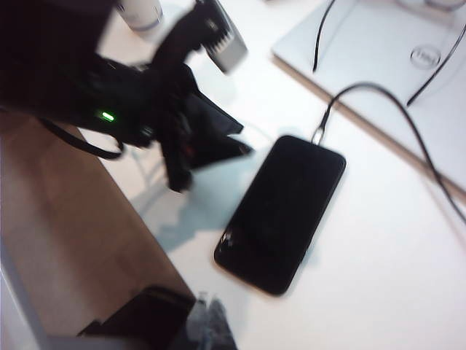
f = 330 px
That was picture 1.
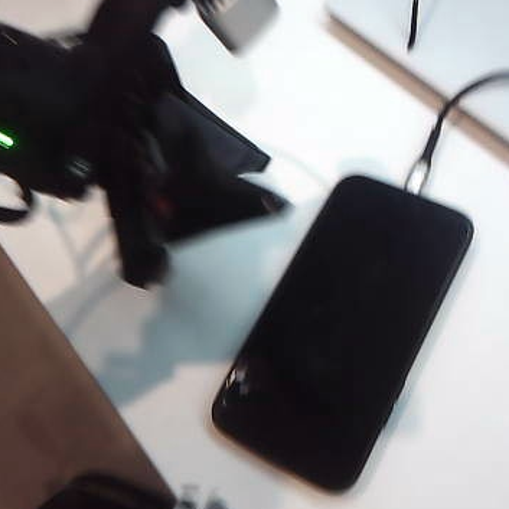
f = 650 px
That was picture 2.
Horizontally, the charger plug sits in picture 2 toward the right.
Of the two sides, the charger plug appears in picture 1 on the right.
